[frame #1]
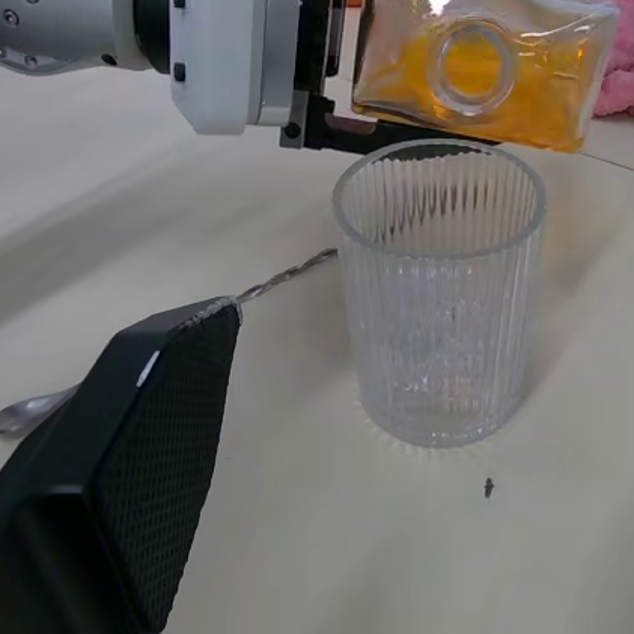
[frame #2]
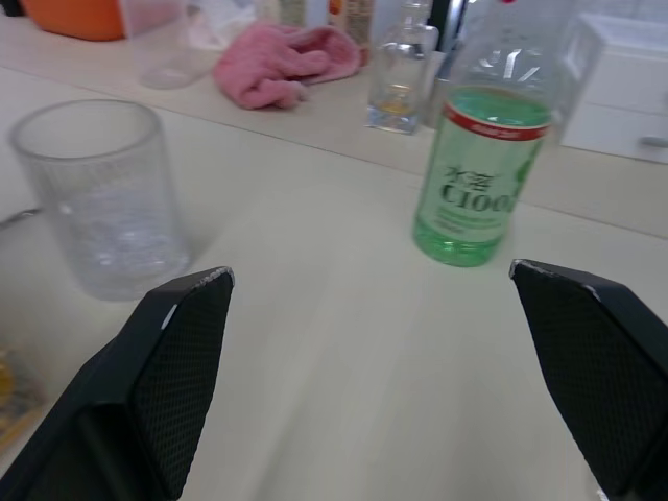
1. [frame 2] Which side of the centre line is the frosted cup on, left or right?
Left.
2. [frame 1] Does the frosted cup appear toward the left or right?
Right.
